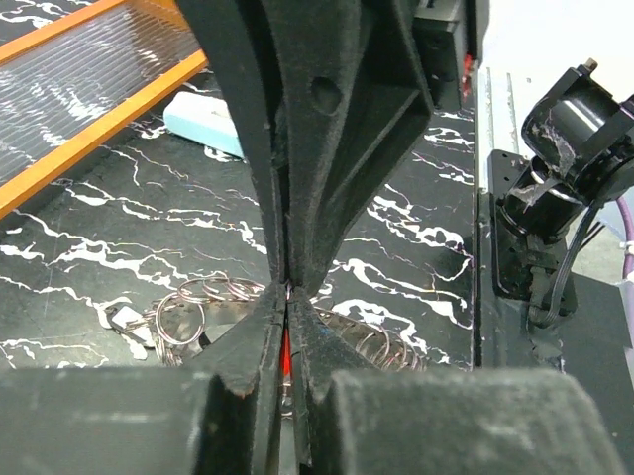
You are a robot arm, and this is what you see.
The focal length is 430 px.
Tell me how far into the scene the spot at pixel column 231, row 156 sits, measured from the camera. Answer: 42.7cm
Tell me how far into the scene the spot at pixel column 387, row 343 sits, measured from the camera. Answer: 32.5cm
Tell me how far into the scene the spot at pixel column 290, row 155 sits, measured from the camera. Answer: 11.7cm
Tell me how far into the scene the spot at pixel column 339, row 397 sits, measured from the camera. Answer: 3.6cm
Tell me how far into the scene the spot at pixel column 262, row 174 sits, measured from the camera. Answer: 12.6cm
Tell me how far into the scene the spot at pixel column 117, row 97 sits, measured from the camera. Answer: 45.3cm
